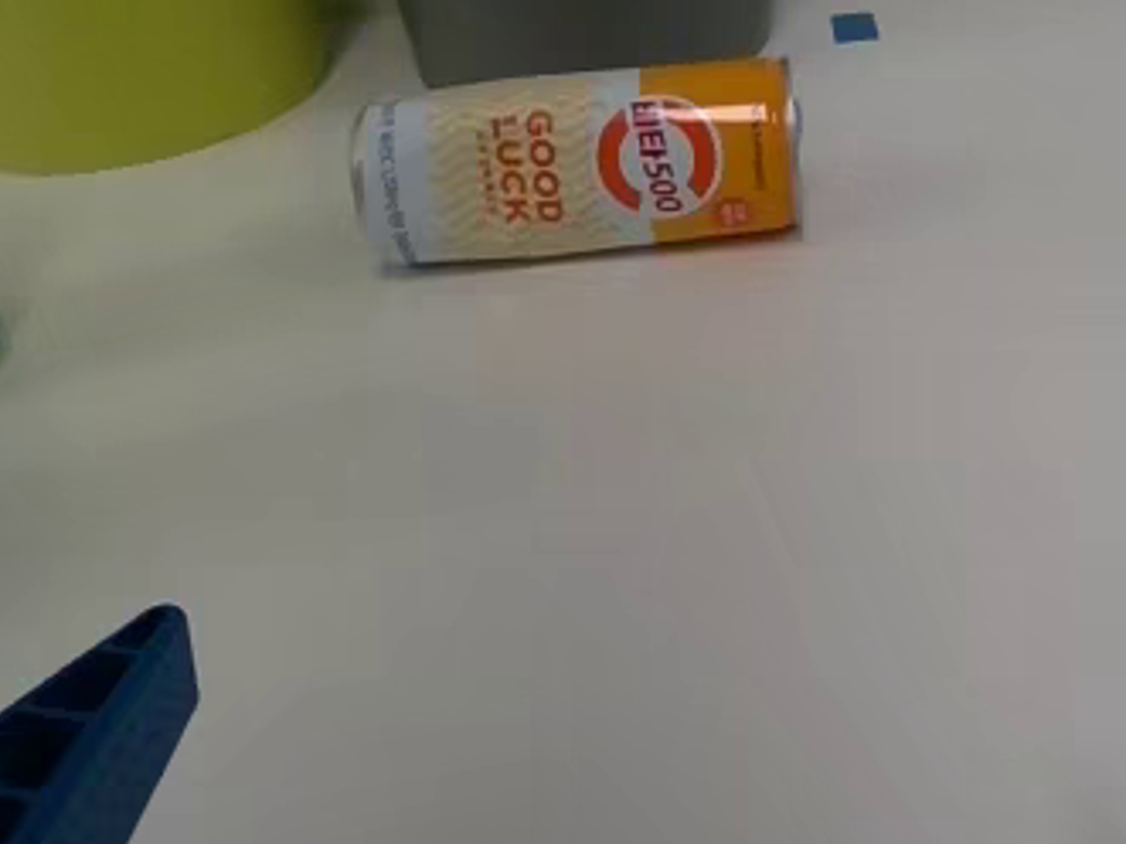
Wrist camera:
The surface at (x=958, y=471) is 0.0 centimetres above the work surface.
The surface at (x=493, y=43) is 2.8 centimetres above the work surface.
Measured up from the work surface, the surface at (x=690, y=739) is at 0.0 centimetres.
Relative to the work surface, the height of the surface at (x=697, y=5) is 3.2 centimetres.
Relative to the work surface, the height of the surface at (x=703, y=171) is 3.1 centimetres.
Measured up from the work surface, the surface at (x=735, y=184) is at 2.6 centimetres.
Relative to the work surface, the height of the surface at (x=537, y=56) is 2.3 centimetres.
